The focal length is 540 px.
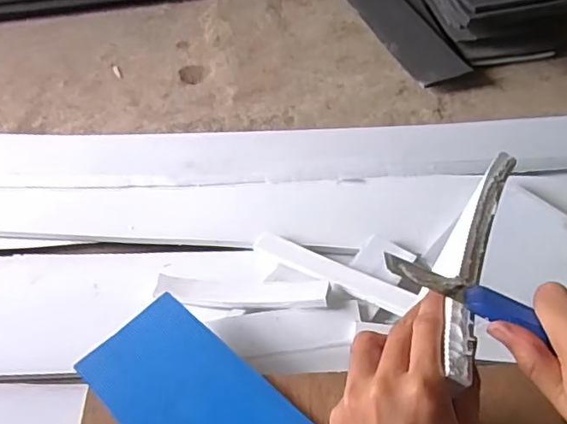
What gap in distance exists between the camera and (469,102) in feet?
3.861

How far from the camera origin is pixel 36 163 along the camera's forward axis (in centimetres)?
111.4

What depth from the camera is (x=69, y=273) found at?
913 millimetres

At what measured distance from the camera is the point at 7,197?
1043 millimetres

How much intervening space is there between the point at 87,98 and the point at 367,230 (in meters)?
0.792

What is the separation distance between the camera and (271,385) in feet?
2.149

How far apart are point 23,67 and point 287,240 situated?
93.5 centimetres

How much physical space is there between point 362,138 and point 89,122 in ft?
2.039

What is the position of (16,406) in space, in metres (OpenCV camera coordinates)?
(-0.328, 0.239, 0.672)

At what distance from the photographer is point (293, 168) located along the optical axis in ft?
3.327

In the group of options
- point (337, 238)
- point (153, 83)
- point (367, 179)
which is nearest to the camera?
point (337, 238)

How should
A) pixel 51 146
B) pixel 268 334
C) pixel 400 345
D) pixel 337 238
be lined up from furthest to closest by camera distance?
pixel 51 146 → pixel 337 238 → pixel 268 334 → pixel 400 345

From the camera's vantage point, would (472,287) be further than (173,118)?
No

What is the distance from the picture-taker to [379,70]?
126.5 centimetres

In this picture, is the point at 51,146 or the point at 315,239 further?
the point at 51,146

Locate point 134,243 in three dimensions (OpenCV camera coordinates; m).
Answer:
(-0.261, 0.054, 0.951)

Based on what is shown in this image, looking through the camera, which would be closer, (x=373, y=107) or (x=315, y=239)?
(x=315, y=239)

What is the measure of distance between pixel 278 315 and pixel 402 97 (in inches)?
24.44

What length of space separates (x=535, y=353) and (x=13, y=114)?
1.287 m

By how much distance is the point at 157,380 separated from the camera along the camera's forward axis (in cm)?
66.9

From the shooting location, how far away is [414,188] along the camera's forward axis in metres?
0.938

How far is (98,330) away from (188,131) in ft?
1.643

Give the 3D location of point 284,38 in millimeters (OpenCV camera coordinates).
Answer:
(3, -460, 1409)
